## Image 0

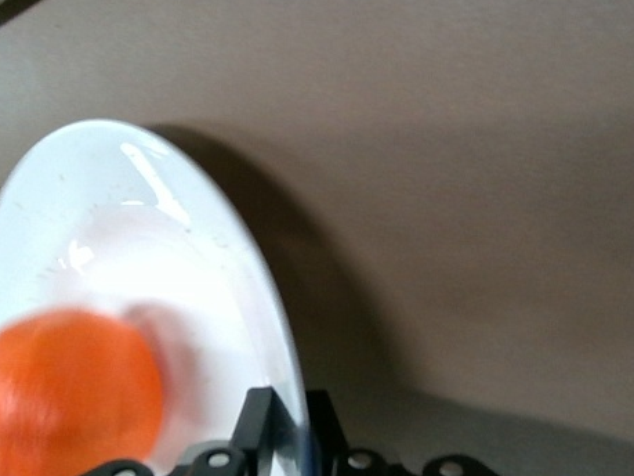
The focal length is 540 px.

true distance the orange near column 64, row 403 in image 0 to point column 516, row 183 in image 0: 0.167 m.
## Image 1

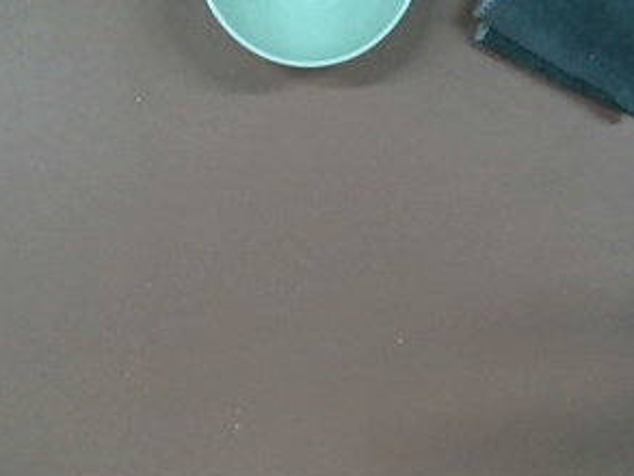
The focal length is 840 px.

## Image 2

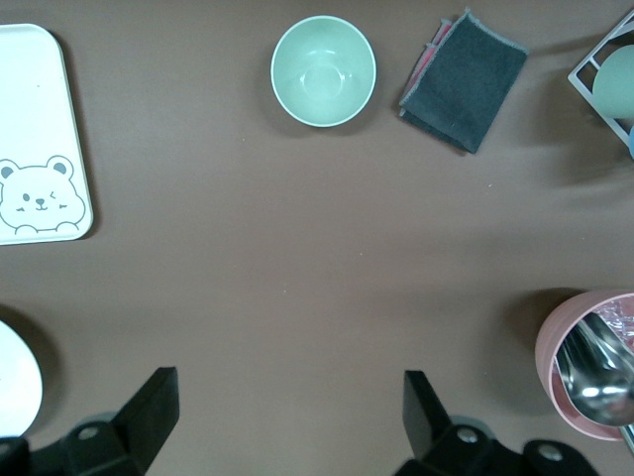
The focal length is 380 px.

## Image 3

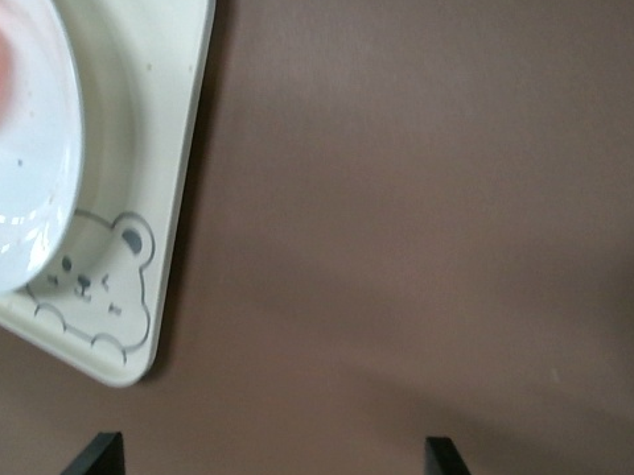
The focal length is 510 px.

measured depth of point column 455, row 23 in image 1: 0.514 m.
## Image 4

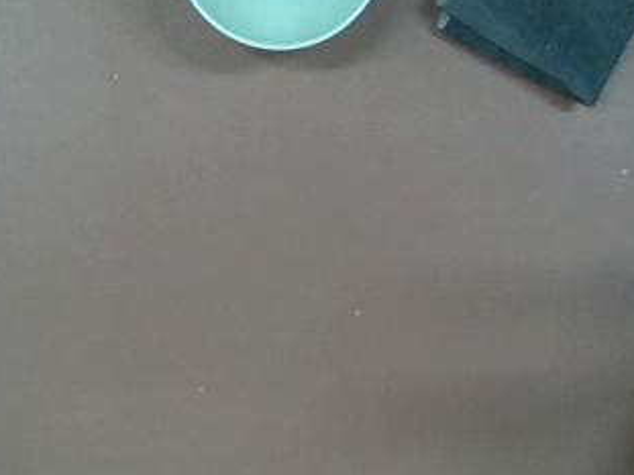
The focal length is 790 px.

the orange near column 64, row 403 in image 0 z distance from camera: 0.191 m.
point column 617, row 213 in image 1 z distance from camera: 0.528 m.
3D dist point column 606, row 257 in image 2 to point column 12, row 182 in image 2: 0.822 m.
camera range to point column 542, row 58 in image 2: 0.486 m.
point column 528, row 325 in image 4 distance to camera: 0.541 m.
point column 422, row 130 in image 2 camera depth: 0.501 m.
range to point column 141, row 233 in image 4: 0.515 m.
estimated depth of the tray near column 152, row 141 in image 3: 0.297 m.
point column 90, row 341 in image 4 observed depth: 0.522 m.
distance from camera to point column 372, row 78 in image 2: 0.466 m.
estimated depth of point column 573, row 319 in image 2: 0.475 m.
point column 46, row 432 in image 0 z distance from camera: 0.186 m.
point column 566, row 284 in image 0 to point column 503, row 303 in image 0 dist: 0.017 m.
